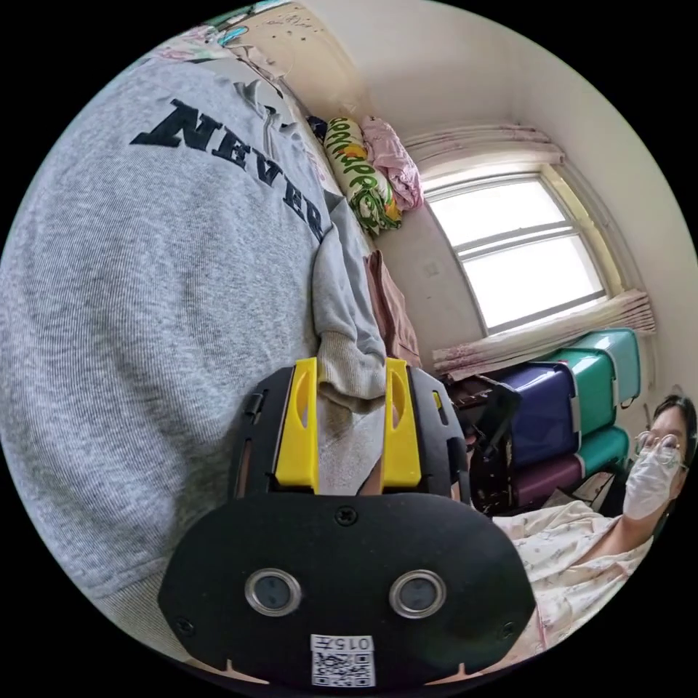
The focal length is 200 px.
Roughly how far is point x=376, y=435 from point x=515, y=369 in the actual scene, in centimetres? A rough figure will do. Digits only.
144
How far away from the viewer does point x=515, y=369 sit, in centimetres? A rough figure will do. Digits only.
120
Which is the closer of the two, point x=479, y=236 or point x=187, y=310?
point x=187, y=310
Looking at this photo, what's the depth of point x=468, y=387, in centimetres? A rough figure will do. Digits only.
111
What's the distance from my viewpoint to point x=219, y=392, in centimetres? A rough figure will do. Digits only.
12
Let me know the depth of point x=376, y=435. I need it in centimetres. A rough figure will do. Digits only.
33
